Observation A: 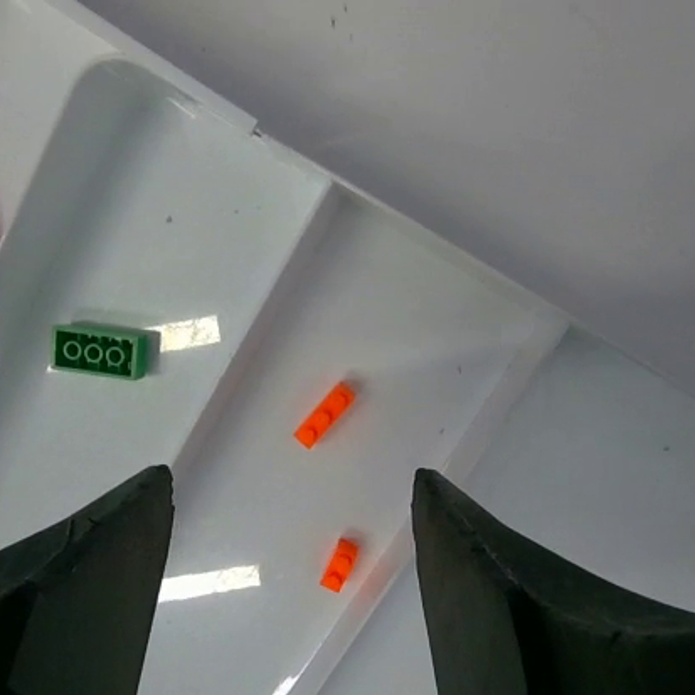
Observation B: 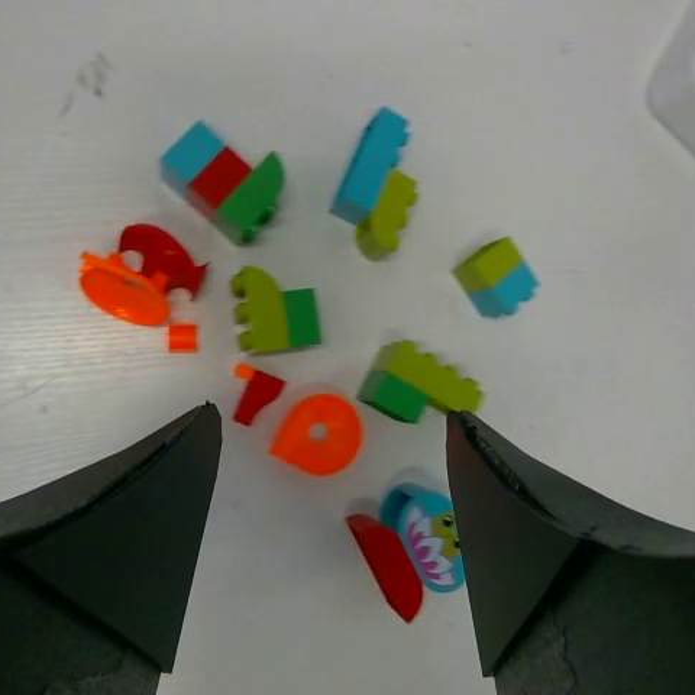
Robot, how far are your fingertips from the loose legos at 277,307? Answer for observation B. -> 17.1 centimetres
